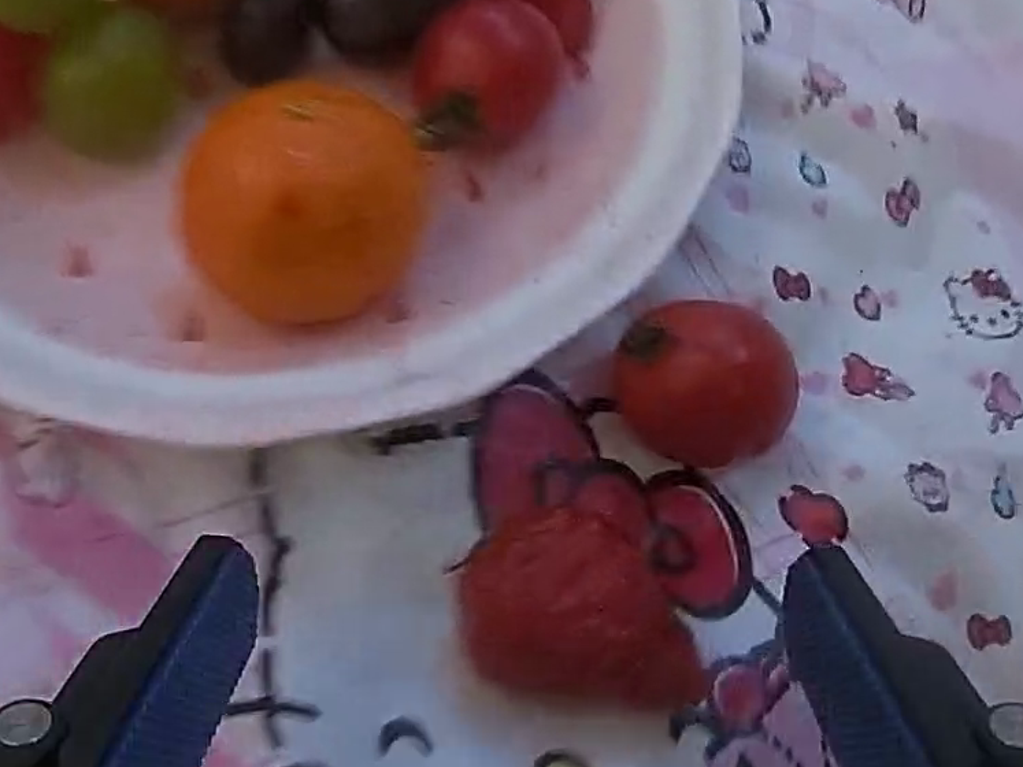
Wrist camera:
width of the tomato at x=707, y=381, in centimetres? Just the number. 3.4
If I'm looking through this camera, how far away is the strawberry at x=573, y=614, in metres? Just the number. 0.115
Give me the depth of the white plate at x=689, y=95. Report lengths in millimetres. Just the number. 163
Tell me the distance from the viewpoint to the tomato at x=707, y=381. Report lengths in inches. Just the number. 5.4
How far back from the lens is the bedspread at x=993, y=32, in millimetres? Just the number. 202
